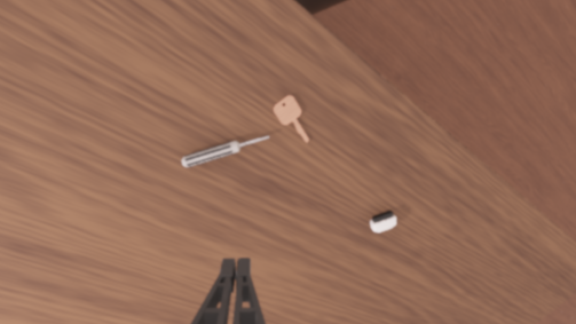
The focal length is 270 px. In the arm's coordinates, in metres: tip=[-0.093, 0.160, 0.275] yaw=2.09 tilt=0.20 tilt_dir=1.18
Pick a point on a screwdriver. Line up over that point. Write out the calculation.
Screwdriver: at (215, 152)
Where the gripper would land: (226, 150)
Offset right in the image ≈ -0.012 m
Offset up in the image ≈ -0.002 m
Image right, in the arm's axes = (cos(yaw), sin(yaw)) = (cos(2.09), sin(2.09)) = (-0.496, 0.868)
Image up, in the arm's axes = (-sin(yaw), cos(yaw)) = (-0.868, -0.496)
Move = offset right × image right + offset up × image up = -0.012 × (-0.496, 0.868) + (-0.002) × (-0.868, -0.496) = (0.008, -0.009) m
Target = tip + move = (-0.093, 0.160) + (0.008, -0.009) = (-0.085, 0.151) m
Length of the move = √(0.008² + (-0.009)²) = 0.012 m
Lined up before moving (within 0.02 m)? 0.012 < 0.02, so yes
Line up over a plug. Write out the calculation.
Plug: at (383, 221)
Where the gripper would land: (226, 150)
Offset right in the image ≈ 0.225 m
Offset up in the image ≈ -0.117 m
Image right, in the arm's axes = (cos(yaw), sin(yaw)) = (cos(2.09), sin(2.09)) = (-0.496, 0.868)
Image up, in the arm's axes = (-sin(yaw), cos(yaw)) = (-0.868, -0.496)
Move = offset right × image right + offset up × image up = 0.225 × (-0.496, 0.868) + (-0.117) × (-0.868, -0.496) = (-0.010, 0.253) m
Target = tip + move = (-0.093, 0.160) + (-0.010, 0.253) = (-0.103, 0.413) m
Length of the move = √((-0.010)² + 0.253²) = 0.253 m
Lined up before moving (within 0.02 m)? 0.253 ≥ 0.02, so no
